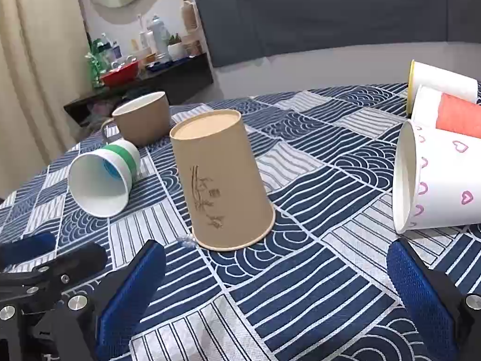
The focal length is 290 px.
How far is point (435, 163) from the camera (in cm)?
14.3
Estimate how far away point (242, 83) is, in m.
1.12
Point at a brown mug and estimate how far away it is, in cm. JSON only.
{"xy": [142, 121], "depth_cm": 41.9}
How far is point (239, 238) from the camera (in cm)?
20.1
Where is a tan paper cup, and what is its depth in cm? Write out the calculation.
Position in the image: (230, 209)
Edges: (184, 194), (257, 168)
Apparent size = sqrt((257 - 184)^2 + (194 - 168)^2) = 77 px
Real size: about 5.4 cm
Depth = focal length * real size / apparent size = 290 * 5.4 / 77 = 20.3 cm
